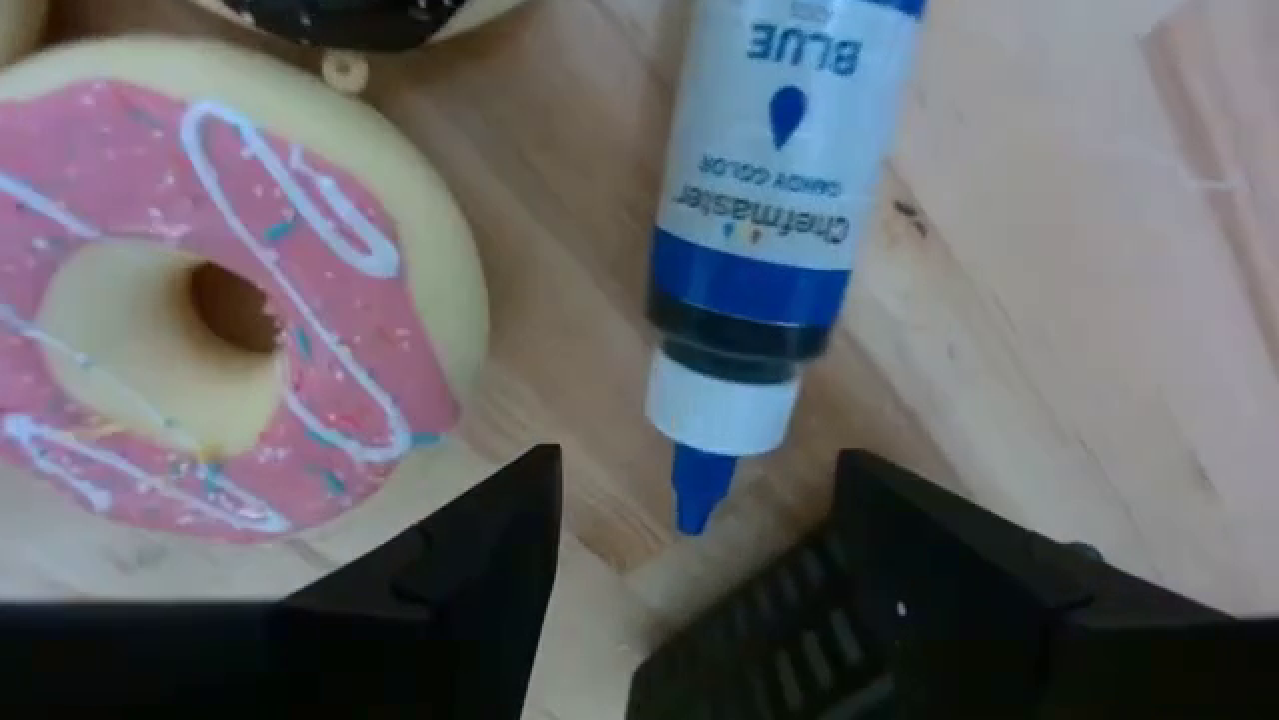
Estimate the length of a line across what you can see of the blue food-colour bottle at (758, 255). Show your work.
True size ≈ 3.3 cm
Endpoints: (654, 229), (850, 279)
Size in pixels = √((850 - 654)² + (279 - 229)²) = 202 px
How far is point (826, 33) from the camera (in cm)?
8.7
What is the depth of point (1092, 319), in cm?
15.0
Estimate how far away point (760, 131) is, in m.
0.093
